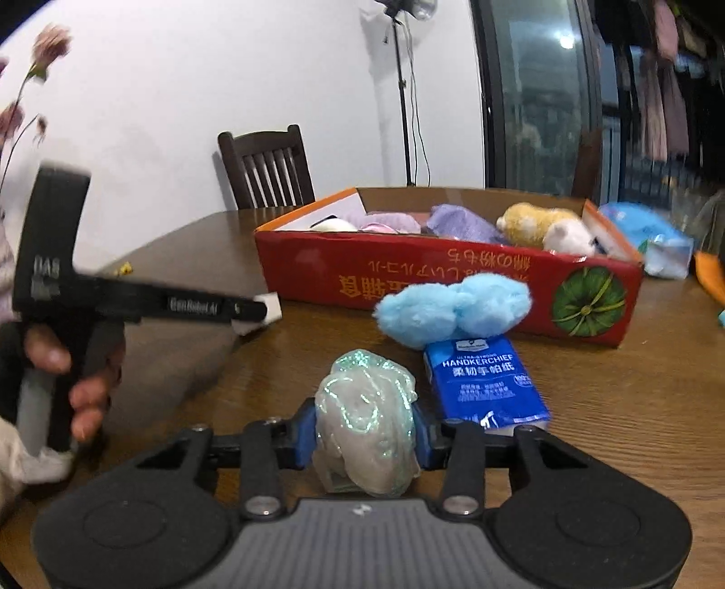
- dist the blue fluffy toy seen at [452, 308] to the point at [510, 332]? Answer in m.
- ~0.09 m
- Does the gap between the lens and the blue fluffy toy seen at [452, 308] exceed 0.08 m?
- Yes
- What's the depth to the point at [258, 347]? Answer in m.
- ~0.26 m
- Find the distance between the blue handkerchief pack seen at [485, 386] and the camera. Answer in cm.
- ~16 cm
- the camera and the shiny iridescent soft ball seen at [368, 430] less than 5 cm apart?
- No
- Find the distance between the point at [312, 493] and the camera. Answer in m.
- ~0.14 m
